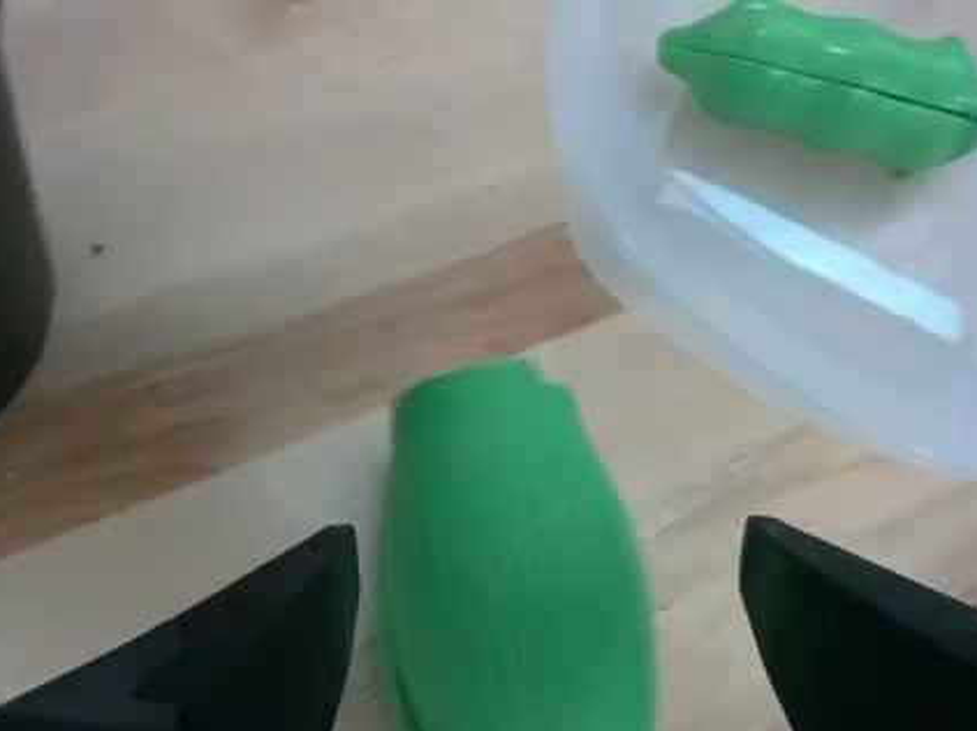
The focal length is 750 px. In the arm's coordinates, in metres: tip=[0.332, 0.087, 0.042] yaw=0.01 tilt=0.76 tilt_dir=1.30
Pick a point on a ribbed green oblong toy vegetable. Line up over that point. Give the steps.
Ribbed green oblong toy vegetable: pixel (512, 602)
Spot straight below the gripper: (534, 562)
Error right in the picture ≈ -0.003 m
Error up in the picture ≈ -0.006 m
Picture right, in the arm's axes = (cos(yaw), sin(yaw)) = (cos(0.01), sin(0.01)) = (1.000, 0.010)
Picture up, in the arm's axes = (-sin(yaw), cos(yaw)) = (-0.010, 1.000)
Move = error right · picture right + error up · picture up = -0.003 · (1.000, 0.010) + (-0.006) · (-0.010, 1.000) = (-0.003, -0.006) m
Target = tip + move = (0.332, 0.087) + (-0.003, -0.006) = (0.329, 0.081) m
Distance to move = √((-0.003)² + (-0.006)²) = 0.007 m
Lined up to begin with (within 0.02 m)? 0.007 < 0.02, so yes
